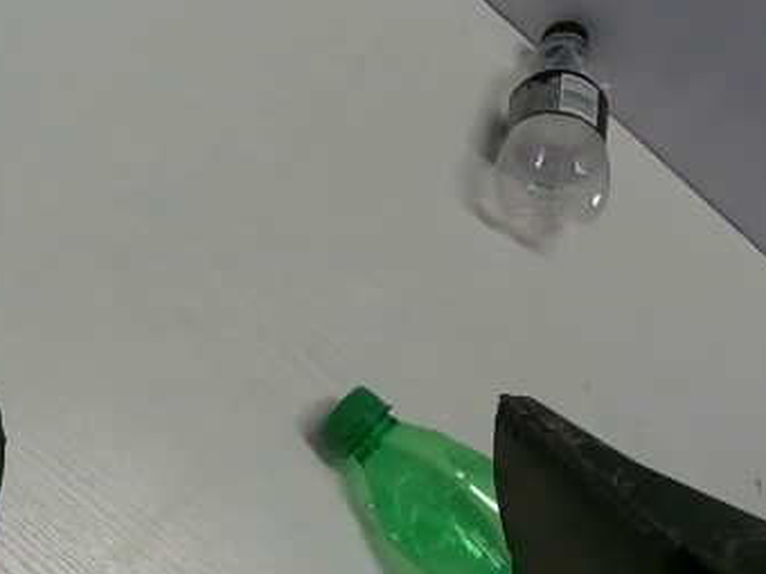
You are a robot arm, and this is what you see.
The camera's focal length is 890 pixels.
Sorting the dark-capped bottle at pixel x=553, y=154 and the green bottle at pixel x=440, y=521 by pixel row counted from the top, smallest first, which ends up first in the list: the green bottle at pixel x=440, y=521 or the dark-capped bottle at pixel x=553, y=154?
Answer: The dark-capped bottle
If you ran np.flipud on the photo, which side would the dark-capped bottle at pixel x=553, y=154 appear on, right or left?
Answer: Right
